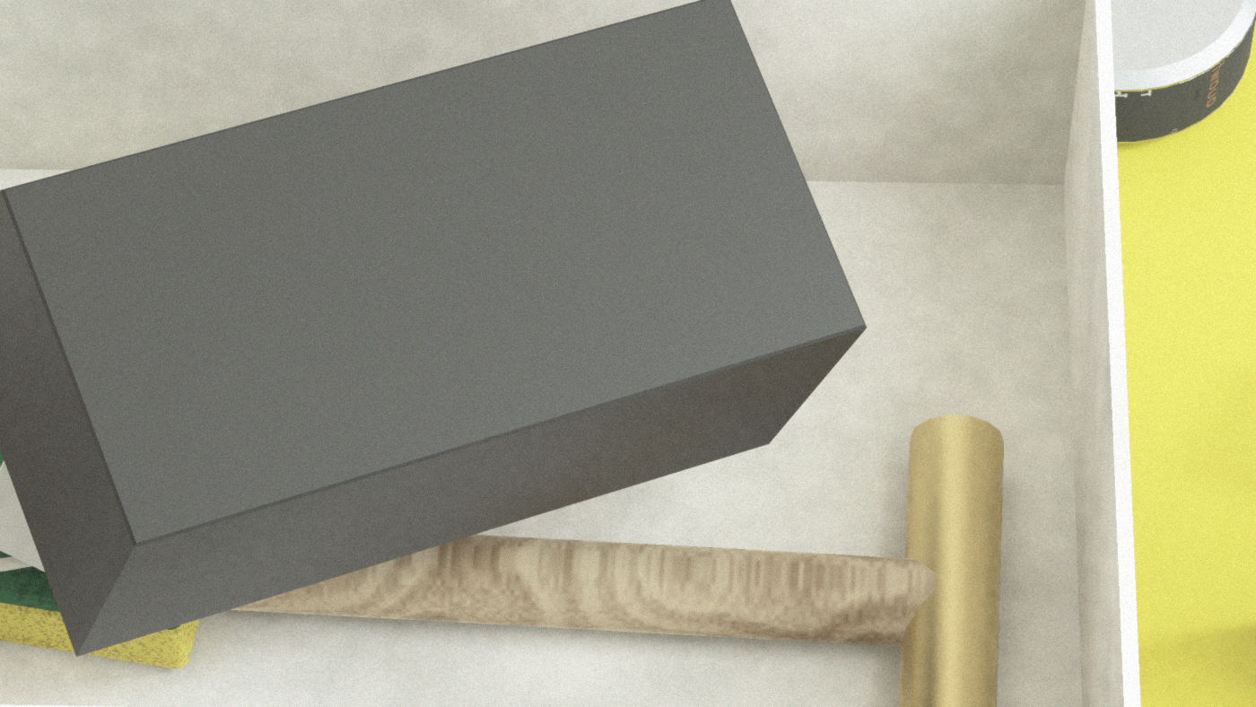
What depth does the camera see the box at x=405, y=318 at? (Unit: m)
1.29

How far away does pixel x=335, y=484 sit from the point where this was shot? (Unit: m)
1.27

Let me know the depth of pixel x=1157, y=146. (Unit: m)
1.53

Distance, the box at x=405, y=318 to pixel x=1157, y=146? (Unit: m)
0.33

Next: pixel x=910, y=135 or pixel x=621, y=405, which is closer to the camera?
pixel x=621, y=405

What is the distance between the camera and pixel x=403, y=553? (Unit: m)
1.37

Can you measure pixel x=629, y=520 to pixel x=1034, y=120? (Unit: m)
0.17

In three-dimensional space, how far apart are pixel x=910, y=135 and pixel x=335, y=484? (Unit: m)
0.29

